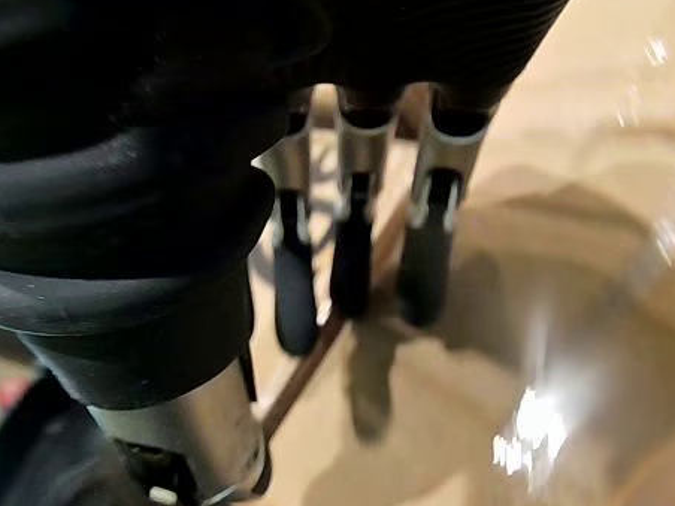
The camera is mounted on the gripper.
point <81, 172> range from camera (inches): 2
point <665, 366> range from camera (inches): 4
point <571, 330> range from camera (inches): 5
point <611, 150> range from camera (inches): 6
point <393, 332> range from camera (inches): 6
point <499, 261> range from camera (inches): 6
distance camera to point <557, 6> (inches): 3
Euclidean distance point <499, 261> to point <665, 366> (inches): 2
